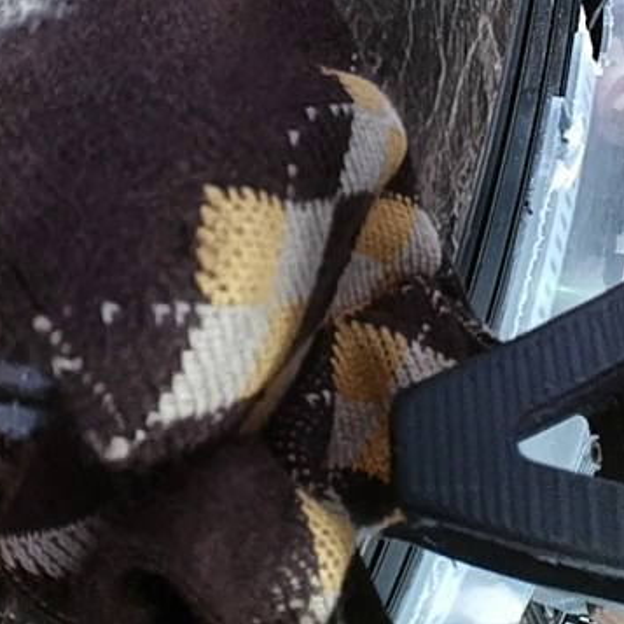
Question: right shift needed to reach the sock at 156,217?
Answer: nope

